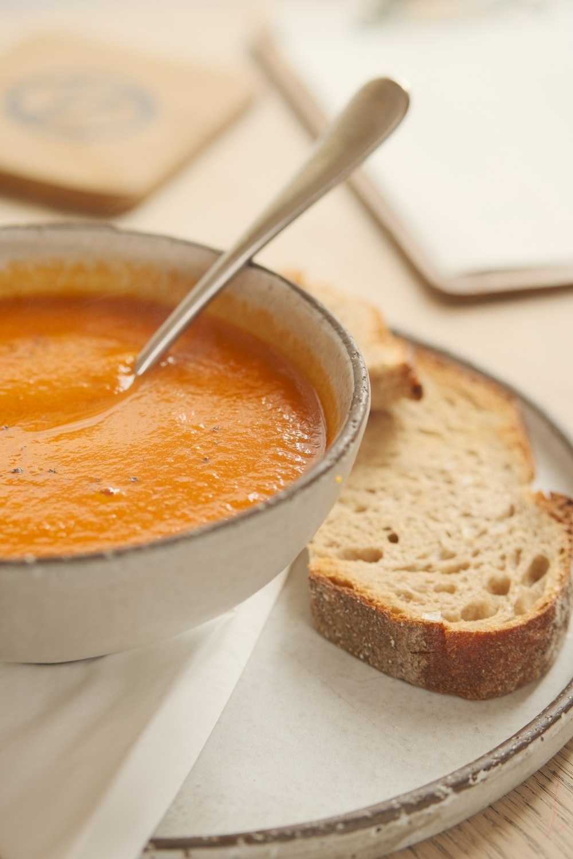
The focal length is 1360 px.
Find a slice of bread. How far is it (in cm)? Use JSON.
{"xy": [373, 345], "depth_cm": 48.6}
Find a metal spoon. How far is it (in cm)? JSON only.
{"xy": [294, 199], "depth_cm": 44.0}
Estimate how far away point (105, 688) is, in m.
0.366
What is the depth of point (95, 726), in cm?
35.7
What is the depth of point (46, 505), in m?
0.364
